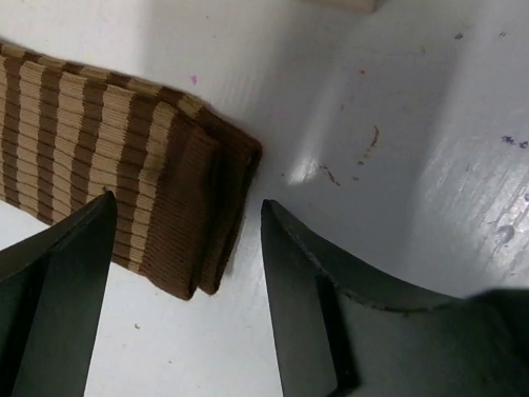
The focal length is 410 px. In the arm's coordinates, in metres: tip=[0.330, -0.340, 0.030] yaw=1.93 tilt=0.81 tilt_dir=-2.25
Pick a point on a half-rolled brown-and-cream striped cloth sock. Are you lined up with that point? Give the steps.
Half-rolled brown-and-cream striped cloth sock: at (43, 133)
Spot straight below the gripper: (193, 203)
Offset right in the image ~ -0.081 m
Offset up in the image ~ 0.020 m
Image right, in the arm's axes = (cos(yaw), sin(yaw)) = (cos(1.93), sin(1.93)) = (-0.352, 0.936)
Image up, in the arm's axes = (-sin(yaw), cos(yaw)) = (-0.936, -0.352)
Move = offset right * image right + offset up * image up = -0.081 * (-0.352, 0.936) + 0.020 * (-0.936, -0.352) = (0.010, -0.083) m
Target = tip + move = (0.330, -0.340) + (0.010, -0.083) = (0.340, -0.423) m
Distance to move = sqrt(0.010**2 + (-0.083)**2) = 0.084 m
Lined up (within 0.02 m)? 0.084 >= 0.02, so no
